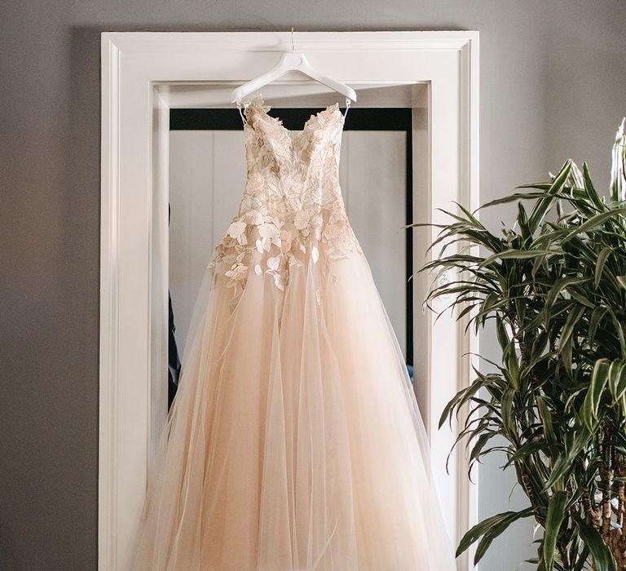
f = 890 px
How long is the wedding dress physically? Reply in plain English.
around 1.56 m
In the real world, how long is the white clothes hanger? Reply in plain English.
It comes to about 0.42 m.
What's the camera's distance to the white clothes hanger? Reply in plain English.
Around 3.13 m.
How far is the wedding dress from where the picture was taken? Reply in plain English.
2.93 m, roughly.
